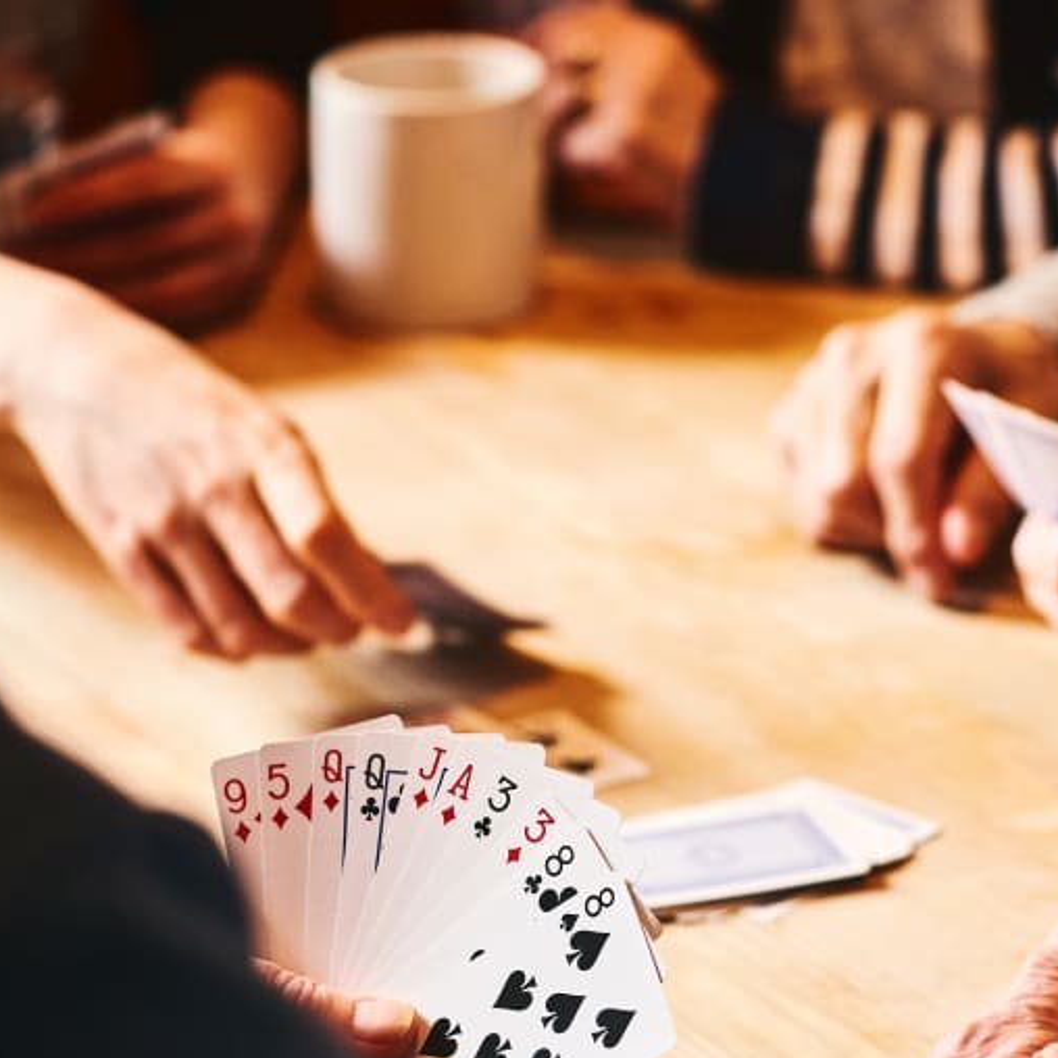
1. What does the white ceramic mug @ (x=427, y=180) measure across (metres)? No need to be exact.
Roughly 0.1 m
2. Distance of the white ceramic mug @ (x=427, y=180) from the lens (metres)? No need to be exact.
Roughly 1.3 m
